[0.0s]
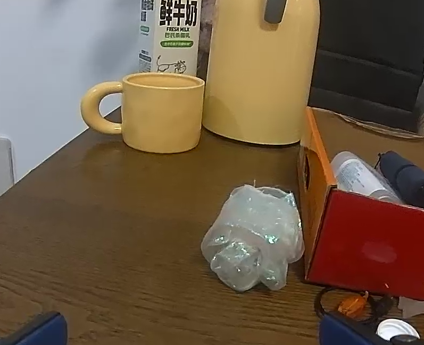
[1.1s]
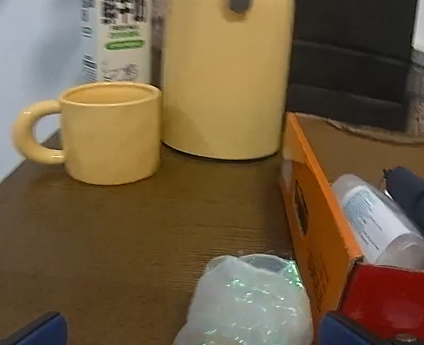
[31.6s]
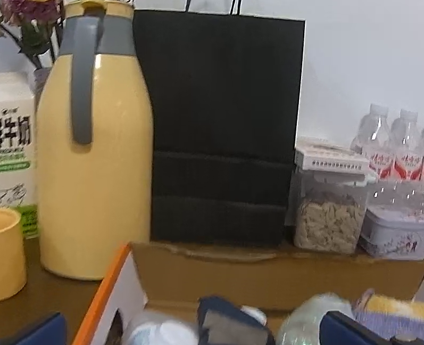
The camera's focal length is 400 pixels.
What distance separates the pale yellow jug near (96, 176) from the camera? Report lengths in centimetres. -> 40.5
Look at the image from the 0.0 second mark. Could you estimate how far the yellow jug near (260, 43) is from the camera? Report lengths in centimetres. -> 45.7
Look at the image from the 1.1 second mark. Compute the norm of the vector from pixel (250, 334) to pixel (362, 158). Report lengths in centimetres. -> 26.9
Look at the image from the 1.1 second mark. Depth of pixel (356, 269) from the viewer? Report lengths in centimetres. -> 15.1
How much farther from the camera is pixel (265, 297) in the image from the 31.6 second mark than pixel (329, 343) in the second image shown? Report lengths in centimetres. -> 26.5
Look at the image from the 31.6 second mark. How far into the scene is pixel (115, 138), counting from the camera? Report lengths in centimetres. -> 40.6
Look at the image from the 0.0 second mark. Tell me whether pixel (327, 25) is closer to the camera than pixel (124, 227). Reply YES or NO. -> NO
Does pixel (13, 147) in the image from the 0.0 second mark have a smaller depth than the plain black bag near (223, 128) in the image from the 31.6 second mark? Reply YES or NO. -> NO
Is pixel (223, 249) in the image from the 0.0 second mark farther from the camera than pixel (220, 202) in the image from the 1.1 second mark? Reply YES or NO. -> NO
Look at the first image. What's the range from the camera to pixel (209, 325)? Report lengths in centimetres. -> 21.8
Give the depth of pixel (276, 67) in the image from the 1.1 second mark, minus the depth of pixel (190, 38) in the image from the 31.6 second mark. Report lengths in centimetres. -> -12.4
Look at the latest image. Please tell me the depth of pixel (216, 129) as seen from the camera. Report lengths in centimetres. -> 54.9
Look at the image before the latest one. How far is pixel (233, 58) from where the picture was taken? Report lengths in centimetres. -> 38.2
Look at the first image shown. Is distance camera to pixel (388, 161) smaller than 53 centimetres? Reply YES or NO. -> YES
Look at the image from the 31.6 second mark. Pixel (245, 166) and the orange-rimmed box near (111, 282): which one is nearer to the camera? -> orange-rimmed box near (111, 282)
